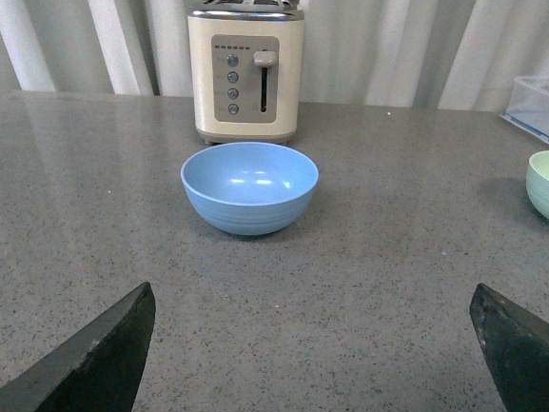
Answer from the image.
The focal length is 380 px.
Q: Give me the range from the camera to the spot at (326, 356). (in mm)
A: 264 mm from the camera.
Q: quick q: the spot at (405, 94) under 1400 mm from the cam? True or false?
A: true
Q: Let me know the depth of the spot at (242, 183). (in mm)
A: The spot at (242, 183) sits about 450 mm away.
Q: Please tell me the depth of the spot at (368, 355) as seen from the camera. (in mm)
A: About 265 mm.
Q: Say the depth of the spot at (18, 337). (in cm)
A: The spot at (18, 337) sits about 27.3 cm away.
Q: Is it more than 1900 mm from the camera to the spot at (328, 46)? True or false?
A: false
